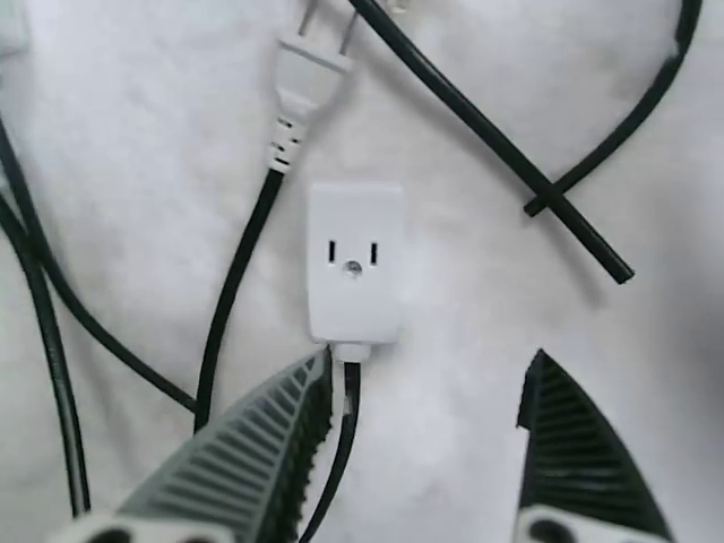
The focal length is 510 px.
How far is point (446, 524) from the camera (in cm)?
19.0
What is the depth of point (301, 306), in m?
0.17
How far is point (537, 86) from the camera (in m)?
0.15
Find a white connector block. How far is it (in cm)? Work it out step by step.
Pixel: (355, 220)
Edges: (351, 361), (357, 184)
Span in pixels = √((357 − 351)² + (361 − 184)²) = 177 px
Physical span ≈ 6.0 cm
Depth = focal length × physical span ÷ span in pixels = 510 × 6.0 ÷ 177 = 17.3 cm
